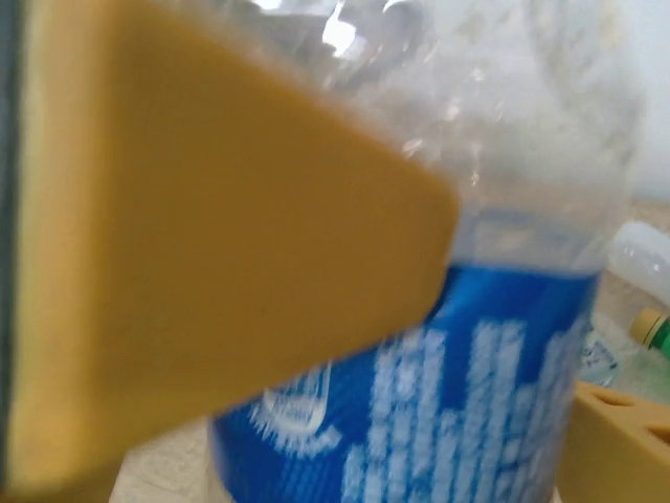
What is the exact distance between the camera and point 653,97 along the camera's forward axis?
0.443m

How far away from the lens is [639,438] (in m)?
0.065

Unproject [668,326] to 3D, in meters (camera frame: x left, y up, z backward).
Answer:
(-0.272, -0.063, -0.331)

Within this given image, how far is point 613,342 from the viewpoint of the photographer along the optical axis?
1.039ft

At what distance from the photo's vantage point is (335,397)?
5.9cm

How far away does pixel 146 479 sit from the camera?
36.7cm

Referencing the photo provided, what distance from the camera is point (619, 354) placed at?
0.312 m

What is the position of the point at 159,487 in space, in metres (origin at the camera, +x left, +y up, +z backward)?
(0.151, -0.209, -0.358)

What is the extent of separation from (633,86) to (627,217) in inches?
5.76

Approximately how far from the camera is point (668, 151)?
0.466 metres

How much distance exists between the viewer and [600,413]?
72 mm

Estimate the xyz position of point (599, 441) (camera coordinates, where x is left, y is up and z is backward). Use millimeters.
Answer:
(-45, -33, -70)

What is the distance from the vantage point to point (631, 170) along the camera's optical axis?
499 millimetres
